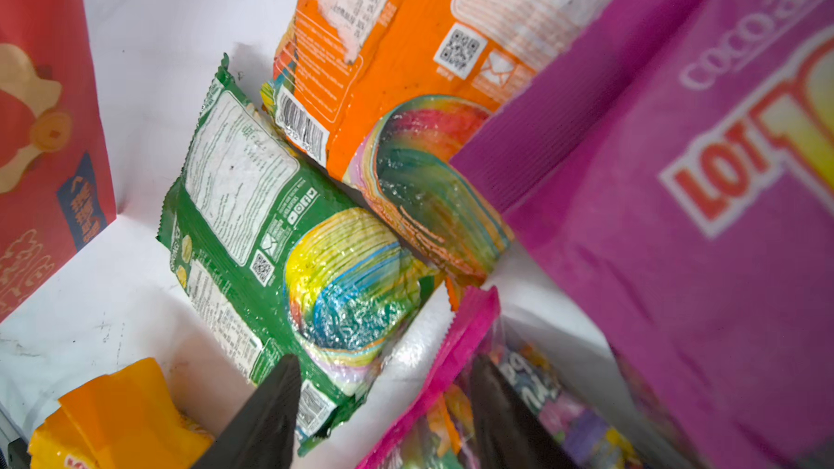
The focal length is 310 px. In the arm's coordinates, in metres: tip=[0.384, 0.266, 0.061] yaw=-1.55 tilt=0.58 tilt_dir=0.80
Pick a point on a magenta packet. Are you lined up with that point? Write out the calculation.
Magenta packet: pixel (655, 169)
Where the gripper would land: (430, 313)
Offset right in the picture ≈ 0.059 m
Offset up in the picture ≈ 0.058 m
Picture right, in the arm's axes = (cos(yaw), sin(yaw)) = (cos(-1.55), sin(-1.55)) = (0.021, -1.000)
Picture up, in the arm's axes = (-sin(yaw), cos(yaw)) = (1.000, 0.021)
Move = offset right × picture right + offset up × picture up = 0.059 × (0.021, -1.000) + 0.058 × (1.000, 0.021) = (0.059, -0.058) m
Goal = tip + move = (0.384, 0.266) + (0.059, -0.058) = (0.443, 0.208) m
Distance to move = √(0.059² + (-0.058)²) = 0.083 m
Lined up (within 0.02 m)? 0.083 ≥ 0.02, so no
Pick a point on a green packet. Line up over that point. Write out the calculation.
Green packet: pixel (302, 280)
Where the gripper would land: (430, 313)
Offset right in the picture ≈ -0.048 m
Offset up in the picture ≈ 0.016 m
Picture right, in the arm's axes = (cos(yaw), sin(yaw)) = (cos(-1.55), sin(-1.55)) = (0.021, -1.000)
Picture up, in the arm's axes = (-sin(yaw), cos(yaw)) = (1.000, 0.021)
Move = offset right × picture right + offset up × picture up = -0.048 × (0.021, -1.000) + 0.016 × (1.000, 0.021) = (0.015, 0.048) m
Goal = tip + move = (0.384, 0.266) + (0.015, 0.048) = (0.399, 0.314) m
Distance to move = √(0.015² + 0.048²) = 0.050 m
Lined up already (within 0.02 m)? 0.050 ≥ 0.02, so no
